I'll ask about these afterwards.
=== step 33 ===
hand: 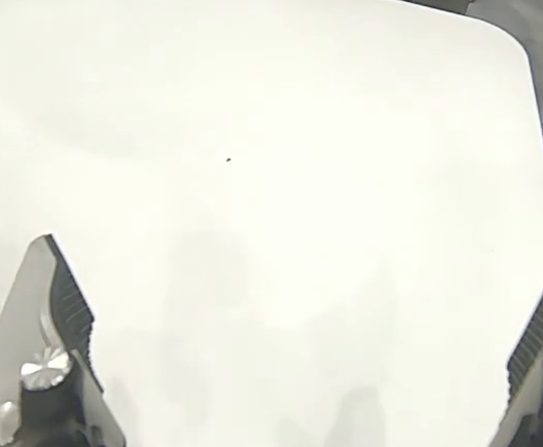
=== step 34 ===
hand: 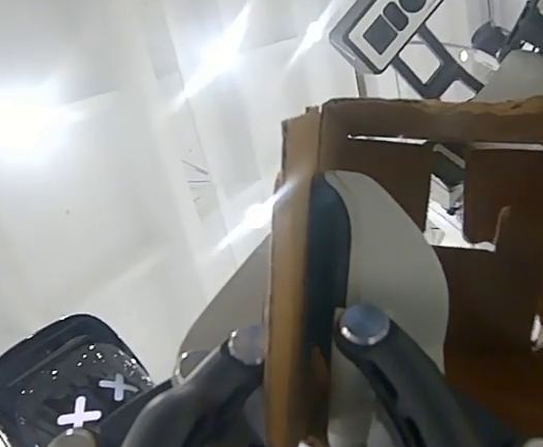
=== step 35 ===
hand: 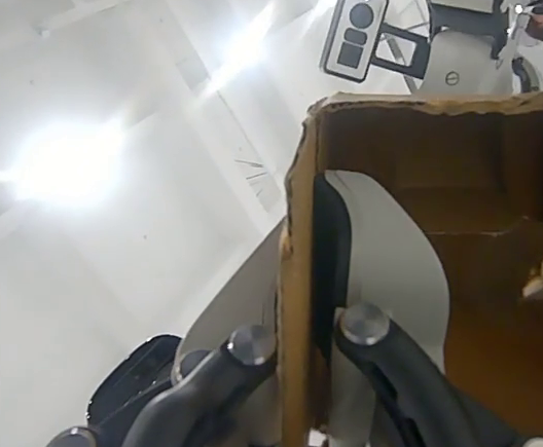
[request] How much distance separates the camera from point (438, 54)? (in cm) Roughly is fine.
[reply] About 30cm.
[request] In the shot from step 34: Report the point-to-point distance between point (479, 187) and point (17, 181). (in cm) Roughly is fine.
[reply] About 410cm.
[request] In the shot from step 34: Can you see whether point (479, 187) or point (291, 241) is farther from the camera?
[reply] Point (479, 187).
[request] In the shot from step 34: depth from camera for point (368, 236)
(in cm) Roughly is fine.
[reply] About 10cm.
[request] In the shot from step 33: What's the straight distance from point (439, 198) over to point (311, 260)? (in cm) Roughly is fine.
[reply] About 10cm.
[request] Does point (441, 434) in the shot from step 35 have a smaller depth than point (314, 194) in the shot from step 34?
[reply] Yep.
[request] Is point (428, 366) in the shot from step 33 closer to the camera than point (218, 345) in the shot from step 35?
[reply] Nope.
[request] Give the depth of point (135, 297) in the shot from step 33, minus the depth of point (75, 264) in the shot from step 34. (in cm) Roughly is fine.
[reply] -376cm.
